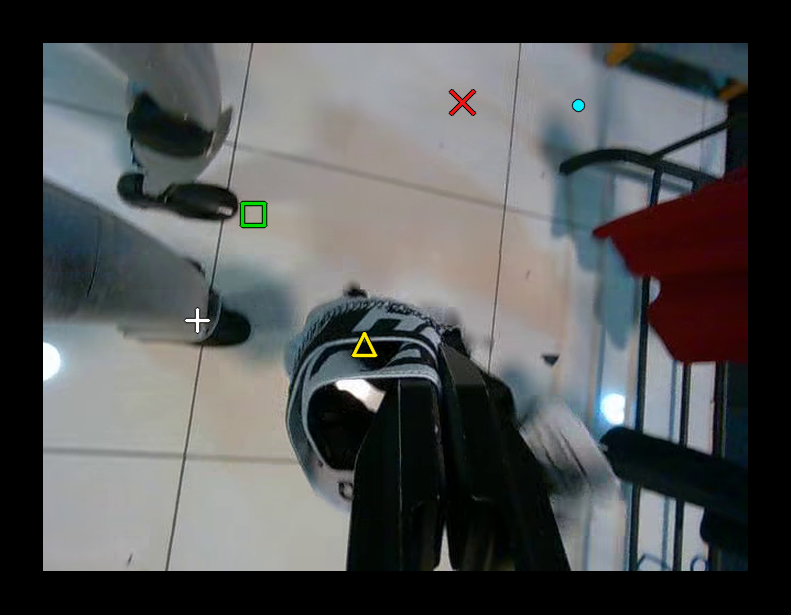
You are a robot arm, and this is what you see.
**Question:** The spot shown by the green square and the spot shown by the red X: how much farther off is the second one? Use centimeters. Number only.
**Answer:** 14.5

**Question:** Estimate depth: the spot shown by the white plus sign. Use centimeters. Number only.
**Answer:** 51.3

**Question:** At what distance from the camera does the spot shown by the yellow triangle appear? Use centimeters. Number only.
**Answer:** 11.4

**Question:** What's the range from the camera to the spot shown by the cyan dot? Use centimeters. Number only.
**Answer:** 95.9

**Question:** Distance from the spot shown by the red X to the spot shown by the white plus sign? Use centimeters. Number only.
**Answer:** 68.4

